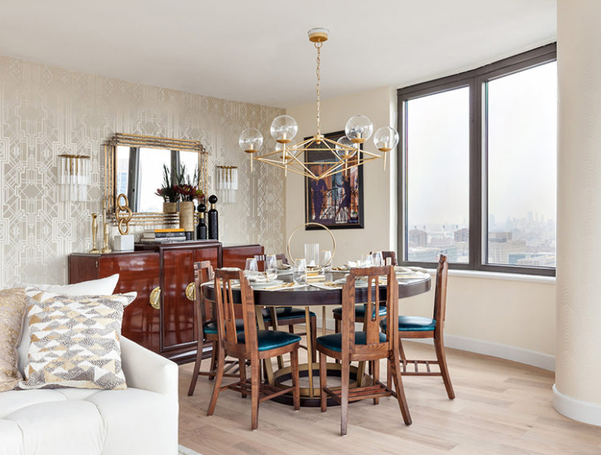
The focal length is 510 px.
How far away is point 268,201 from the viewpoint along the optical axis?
621 centimetres

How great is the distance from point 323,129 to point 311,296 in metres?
3.42

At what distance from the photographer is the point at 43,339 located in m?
2.24

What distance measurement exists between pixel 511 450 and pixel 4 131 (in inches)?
170

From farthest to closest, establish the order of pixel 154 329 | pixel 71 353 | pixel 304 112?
pixel 304 112, pixel 154 329, pixel 71 353

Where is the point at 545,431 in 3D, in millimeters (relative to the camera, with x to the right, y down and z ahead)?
(1365, 1133, 2840)

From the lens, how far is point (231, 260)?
5148 mm

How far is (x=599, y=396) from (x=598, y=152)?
1412 millimetres

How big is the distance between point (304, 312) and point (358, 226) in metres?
1.77

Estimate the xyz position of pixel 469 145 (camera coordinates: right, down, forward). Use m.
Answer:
(1.59, -0.77, 4.81)

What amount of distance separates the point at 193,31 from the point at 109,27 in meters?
0.59

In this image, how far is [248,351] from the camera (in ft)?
9.75

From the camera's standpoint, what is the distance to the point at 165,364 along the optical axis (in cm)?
217

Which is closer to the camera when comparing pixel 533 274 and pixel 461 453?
pixel 461 453

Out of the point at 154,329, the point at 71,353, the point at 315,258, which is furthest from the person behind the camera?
the point at 154,329

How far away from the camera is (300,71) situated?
15.7 ft

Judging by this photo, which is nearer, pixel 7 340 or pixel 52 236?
pixel 7 340

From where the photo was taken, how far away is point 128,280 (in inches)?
170

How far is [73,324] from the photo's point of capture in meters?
2.30

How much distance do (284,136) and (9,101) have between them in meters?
2.50

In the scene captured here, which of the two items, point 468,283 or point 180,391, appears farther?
point 468,283

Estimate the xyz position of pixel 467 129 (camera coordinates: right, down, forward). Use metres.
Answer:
(1.59, -0.94, 4.86)

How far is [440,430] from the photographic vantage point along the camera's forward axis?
288cm
